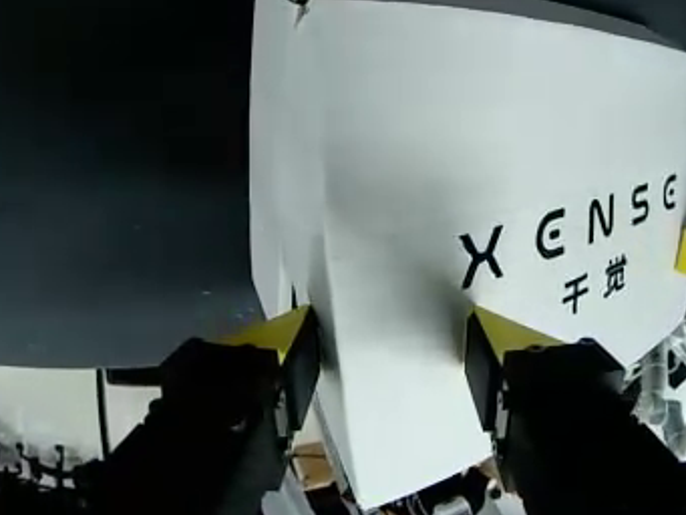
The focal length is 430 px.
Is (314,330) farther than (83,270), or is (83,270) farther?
(83,270)

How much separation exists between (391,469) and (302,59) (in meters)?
0.12

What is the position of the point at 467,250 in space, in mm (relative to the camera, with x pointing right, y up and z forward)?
(32, 1, 107)

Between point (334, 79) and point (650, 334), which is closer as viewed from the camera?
point (334, 79)

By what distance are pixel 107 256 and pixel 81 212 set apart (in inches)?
1.08

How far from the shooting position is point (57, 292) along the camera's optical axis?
0.580 feet

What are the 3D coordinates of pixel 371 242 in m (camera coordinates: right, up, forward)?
(0.006, 0.003, 0.096)

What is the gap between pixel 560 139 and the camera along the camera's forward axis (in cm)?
11.0

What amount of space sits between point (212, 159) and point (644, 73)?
0.17m

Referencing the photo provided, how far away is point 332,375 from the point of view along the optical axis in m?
0.11

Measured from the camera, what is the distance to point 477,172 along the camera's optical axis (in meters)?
0.10

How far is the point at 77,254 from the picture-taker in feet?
0.54

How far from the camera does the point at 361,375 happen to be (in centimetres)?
10.9

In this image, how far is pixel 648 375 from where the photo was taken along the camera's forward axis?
1401 mm

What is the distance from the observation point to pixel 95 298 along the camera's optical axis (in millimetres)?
187

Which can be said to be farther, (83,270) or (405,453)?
(83,270)

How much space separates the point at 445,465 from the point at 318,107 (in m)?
0.12

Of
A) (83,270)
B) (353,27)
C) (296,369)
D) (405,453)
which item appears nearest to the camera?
(353,27)

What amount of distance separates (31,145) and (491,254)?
0.516 ft

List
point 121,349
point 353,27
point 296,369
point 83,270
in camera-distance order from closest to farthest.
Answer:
1. point 353,27
2. point 296,369
3. point 83,270
4. point 121,349

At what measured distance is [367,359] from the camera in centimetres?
10.7

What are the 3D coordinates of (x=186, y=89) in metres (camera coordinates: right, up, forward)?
(-0.053, 0.052, 0.125)

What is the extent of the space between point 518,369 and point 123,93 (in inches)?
5.32
